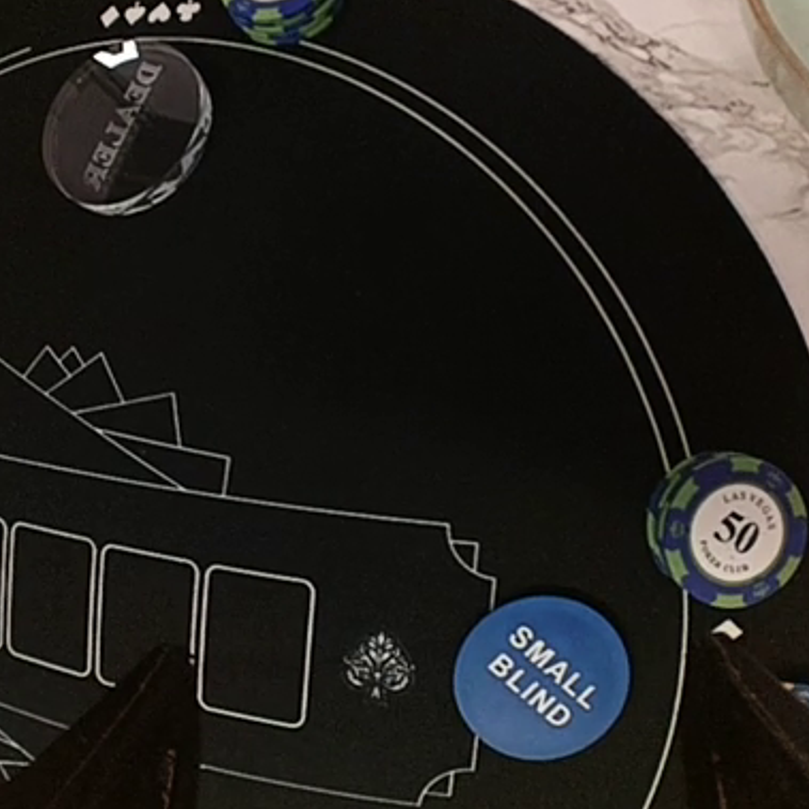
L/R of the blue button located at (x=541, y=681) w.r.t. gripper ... right
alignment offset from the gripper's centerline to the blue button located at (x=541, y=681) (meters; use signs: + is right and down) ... [0.028, 0.083]
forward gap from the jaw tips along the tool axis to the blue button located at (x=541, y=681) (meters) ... 0.059
